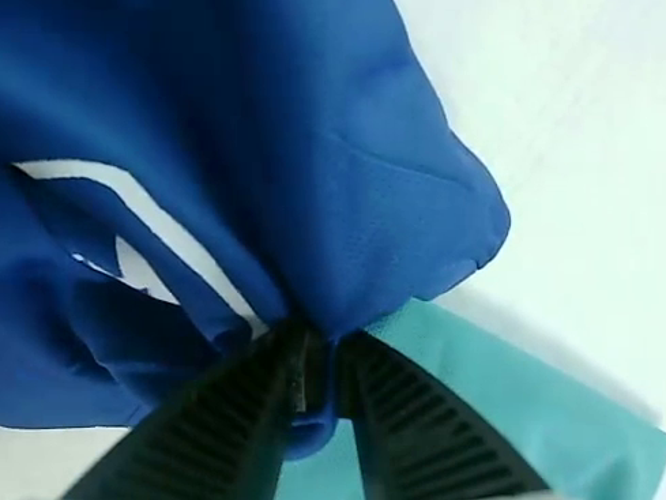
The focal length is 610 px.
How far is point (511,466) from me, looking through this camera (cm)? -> ~8.8 cm
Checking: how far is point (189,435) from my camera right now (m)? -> ~0.096 m
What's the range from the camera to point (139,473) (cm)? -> ~8.8 cm
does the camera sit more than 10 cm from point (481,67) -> Yes
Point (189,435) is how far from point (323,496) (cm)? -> ~12.6 cm
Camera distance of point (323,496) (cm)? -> ~20.9 cm
